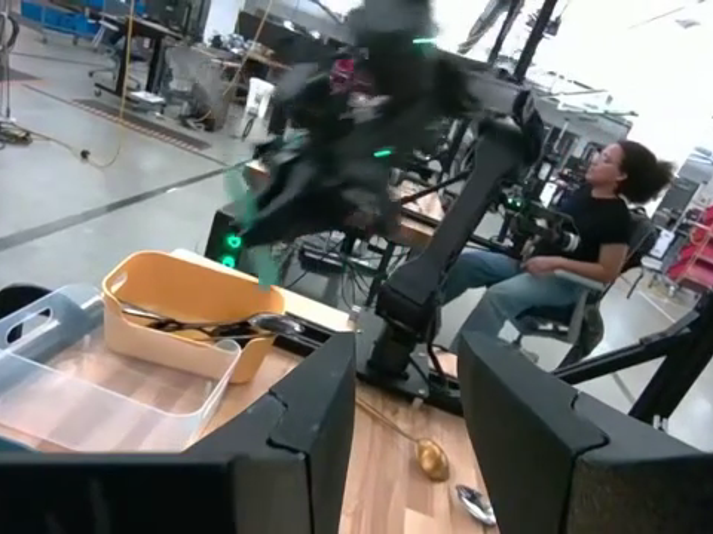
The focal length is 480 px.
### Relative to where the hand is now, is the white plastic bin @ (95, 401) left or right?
Should be left.

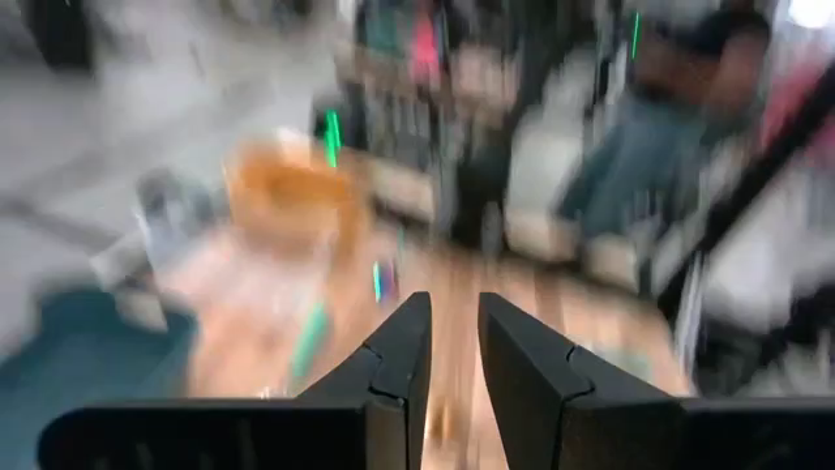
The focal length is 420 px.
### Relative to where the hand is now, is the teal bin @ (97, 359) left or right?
Should be left.

